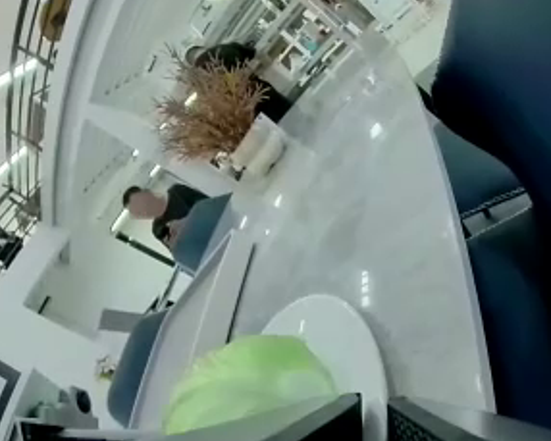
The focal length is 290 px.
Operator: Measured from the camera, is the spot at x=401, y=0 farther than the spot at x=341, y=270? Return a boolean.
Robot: True
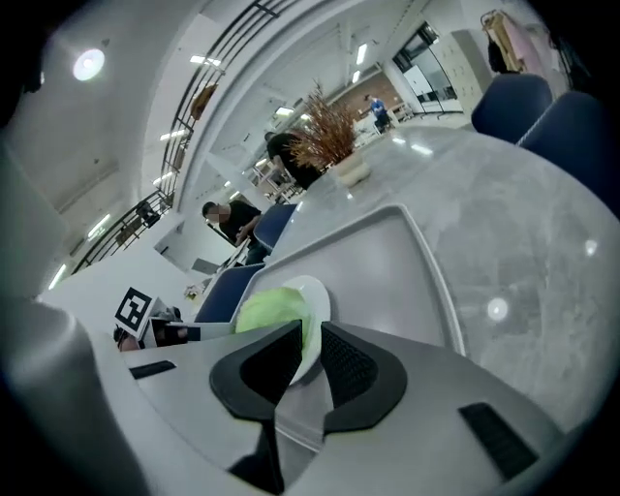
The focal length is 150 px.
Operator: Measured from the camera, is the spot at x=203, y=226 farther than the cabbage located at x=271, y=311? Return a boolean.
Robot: True
